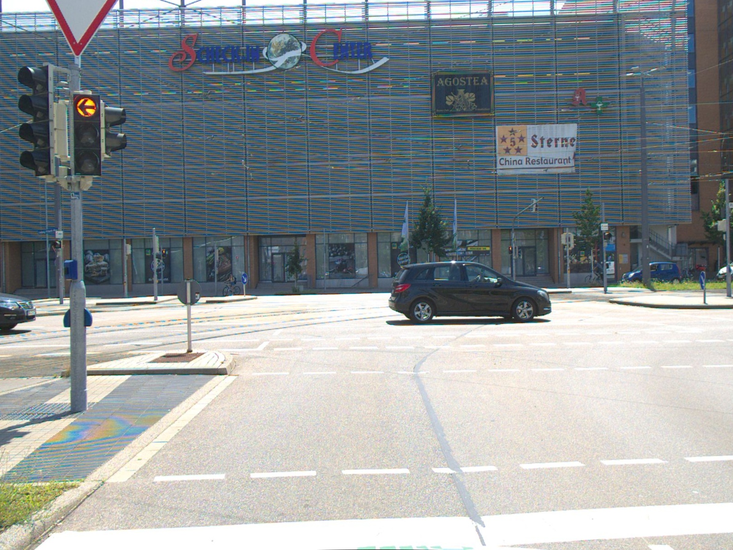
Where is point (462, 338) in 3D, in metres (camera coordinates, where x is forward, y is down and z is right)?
(15.55, 1.26, 2.01)

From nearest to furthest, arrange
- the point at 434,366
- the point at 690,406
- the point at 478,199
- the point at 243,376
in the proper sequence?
the point at 690,406 → the point at 243,376 → the point at 434,366 → the point at 478,199

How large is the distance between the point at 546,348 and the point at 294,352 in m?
4.62

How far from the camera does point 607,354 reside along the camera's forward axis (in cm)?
1256

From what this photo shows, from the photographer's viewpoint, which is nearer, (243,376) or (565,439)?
(565,439)

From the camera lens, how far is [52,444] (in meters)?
6.45

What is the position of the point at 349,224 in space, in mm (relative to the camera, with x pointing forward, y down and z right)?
(63643, -4096, -1425)

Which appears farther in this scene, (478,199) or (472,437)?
(478,199)

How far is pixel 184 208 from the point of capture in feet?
210

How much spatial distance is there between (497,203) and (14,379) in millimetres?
55768

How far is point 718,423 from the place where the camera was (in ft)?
23.7

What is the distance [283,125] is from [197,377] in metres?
55.3

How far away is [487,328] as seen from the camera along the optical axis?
17.5 meters

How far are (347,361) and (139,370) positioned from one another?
3.29 meters

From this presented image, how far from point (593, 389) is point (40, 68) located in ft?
23.8

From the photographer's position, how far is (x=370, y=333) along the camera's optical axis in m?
16.7

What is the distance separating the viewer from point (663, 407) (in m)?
8.13

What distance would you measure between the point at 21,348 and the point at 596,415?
11.8 metres

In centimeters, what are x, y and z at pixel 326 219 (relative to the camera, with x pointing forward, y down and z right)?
(6370, -454, -345)

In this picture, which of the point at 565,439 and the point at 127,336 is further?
the point at 127,336

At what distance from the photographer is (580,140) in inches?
2495

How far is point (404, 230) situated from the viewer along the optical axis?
61.8 m

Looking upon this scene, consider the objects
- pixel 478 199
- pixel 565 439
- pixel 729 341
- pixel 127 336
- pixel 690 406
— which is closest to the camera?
pixel 565 439
